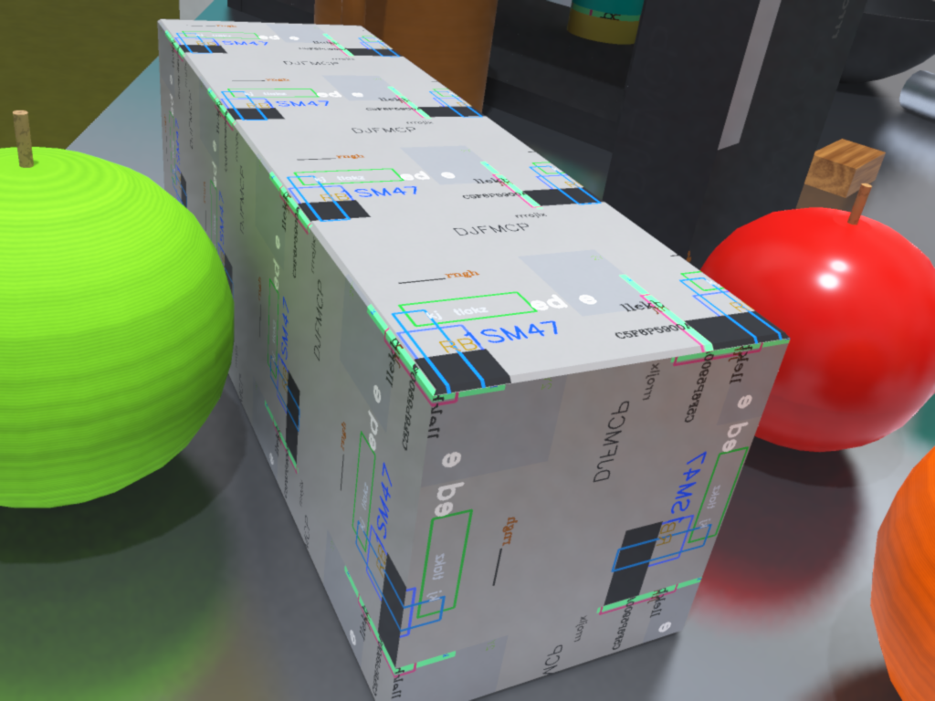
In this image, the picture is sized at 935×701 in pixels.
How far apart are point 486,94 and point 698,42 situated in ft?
0.764

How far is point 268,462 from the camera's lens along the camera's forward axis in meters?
0.213

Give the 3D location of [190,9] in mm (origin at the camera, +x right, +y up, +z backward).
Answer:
(-506, 622, -1653)

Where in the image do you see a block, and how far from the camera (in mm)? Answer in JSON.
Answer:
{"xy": [844, 167], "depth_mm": 437}

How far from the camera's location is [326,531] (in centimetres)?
17.7

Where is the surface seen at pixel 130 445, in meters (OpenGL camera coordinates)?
(-0.064, -0.018, -0.171)

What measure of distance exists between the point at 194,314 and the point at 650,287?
8.6cm

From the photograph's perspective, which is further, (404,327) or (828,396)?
(828,396)

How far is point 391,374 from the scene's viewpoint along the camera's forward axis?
135 mm

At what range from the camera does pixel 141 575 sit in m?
0.180

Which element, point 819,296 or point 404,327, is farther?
point 819,296

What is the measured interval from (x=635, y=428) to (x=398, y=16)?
0.307 metres

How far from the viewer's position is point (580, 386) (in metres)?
0.133

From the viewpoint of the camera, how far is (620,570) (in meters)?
0.164

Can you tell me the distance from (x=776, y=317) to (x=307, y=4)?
46.0cm

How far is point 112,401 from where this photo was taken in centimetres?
16.3

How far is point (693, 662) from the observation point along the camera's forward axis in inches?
7.10

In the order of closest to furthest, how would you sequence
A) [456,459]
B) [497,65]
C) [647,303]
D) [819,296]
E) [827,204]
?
[456,459] < [647,303] < [819,296] < [827,204] < [497,65]
